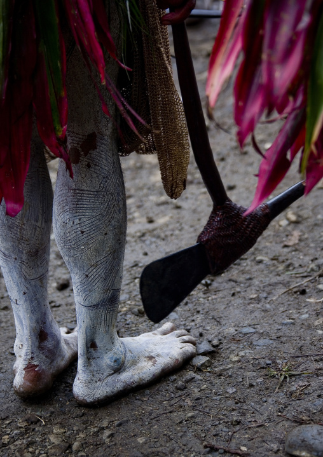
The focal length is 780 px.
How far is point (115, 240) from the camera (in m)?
1.420
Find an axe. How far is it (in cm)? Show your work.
Location: (224, 213)
Opposite edges: (160, 320), (183, 23)
Size in the image = √((183 - 160)² + (320 - 23)²) = 298 px
True size ≈ 55.8 cm
Depth = focal length × true size / size in the image = 780 × 55.8 / 298 = 146.1 cm
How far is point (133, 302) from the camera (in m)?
1.955
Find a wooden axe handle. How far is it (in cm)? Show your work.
Location: (196, 116)
Opposite edges: (175, 25), (216, 204)
Size in the image = √((216 - 175)² + (204 - 25)²) = 184 px
True size ≈ 32.9 cm
Depth = focal length × true size / size in the image = 780 × 32.9 / 184 = 139.5 cm
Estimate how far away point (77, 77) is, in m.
1.337
